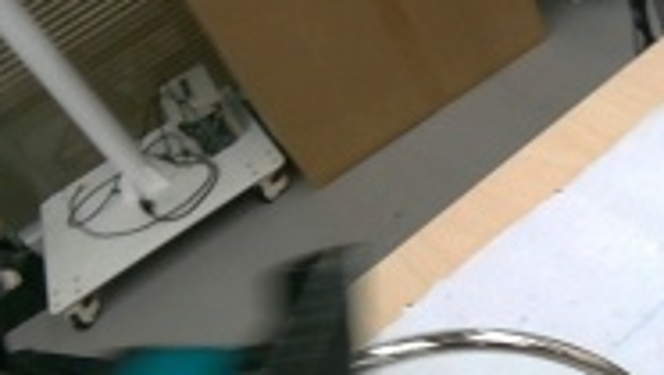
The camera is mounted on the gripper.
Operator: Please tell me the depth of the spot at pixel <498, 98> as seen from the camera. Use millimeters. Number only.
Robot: 1941
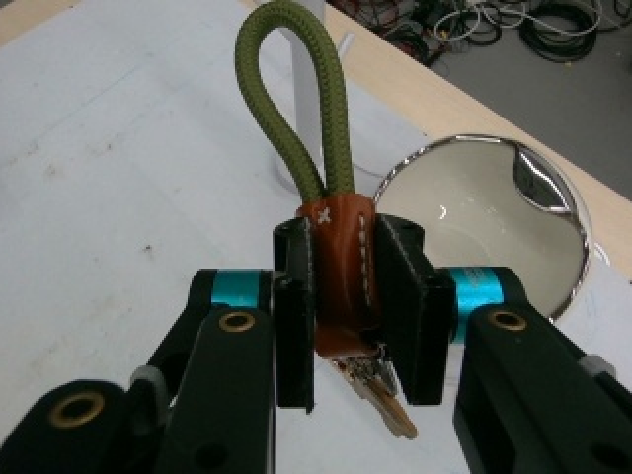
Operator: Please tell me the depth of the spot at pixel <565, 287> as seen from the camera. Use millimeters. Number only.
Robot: 235
